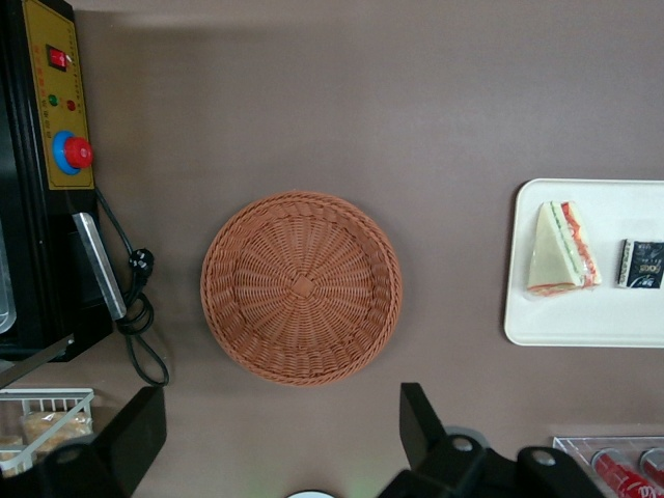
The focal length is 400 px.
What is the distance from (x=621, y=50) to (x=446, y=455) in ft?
2.294

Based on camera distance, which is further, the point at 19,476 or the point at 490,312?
the point at 490,312

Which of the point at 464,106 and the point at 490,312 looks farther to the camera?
the point at 490,312

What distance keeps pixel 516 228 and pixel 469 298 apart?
129 millimetres

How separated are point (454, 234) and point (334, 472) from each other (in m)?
0.458

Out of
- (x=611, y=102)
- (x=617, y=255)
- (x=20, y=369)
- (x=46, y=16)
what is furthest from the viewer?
(x=617, y=255)

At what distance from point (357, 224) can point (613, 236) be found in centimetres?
40.6

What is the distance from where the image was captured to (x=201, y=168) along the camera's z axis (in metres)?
0.605

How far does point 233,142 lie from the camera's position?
59.8 cm

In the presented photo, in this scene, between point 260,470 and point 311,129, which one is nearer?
point 311,129

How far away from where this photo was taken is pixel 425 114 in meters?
0.591

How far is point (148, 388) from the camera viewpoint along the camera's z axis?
13.5 cm

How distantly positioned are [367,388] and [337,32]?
1.810 ft

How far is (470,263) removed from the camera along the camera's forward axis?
2.073 feet

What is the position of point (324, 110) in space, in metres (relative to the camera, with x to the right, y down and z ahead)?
(-0.016, -0.211, 0.589)

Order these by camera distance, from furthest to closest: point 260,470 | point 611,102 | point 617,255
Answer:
1. point 260,470
2. point 617,255
3. point 611,102

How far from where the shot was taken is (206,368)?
2.180ft

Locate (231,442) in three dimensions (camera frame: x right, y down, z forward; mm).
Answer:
(-177, 324, 690)

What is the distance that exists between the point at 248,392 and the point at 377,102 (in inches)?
19.94

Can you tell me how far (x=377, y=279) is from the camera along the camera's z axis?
1.997 feet

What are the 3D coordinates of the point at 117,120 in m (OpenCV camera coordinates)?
(-0.322, -0.198, 0.593)

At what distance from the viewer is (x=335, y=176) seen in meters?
0.607

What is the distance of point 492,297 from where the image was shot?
64.2 cm
